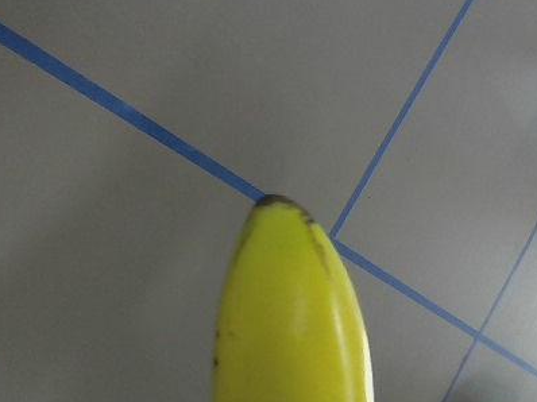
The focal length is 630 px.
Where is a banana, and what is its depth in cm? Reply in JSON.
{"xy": [292, 367], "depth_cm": 13.1}
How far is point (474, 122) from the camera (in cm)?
70.2
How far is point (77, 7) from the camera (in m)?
0.383
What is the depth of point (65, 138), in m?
0.402
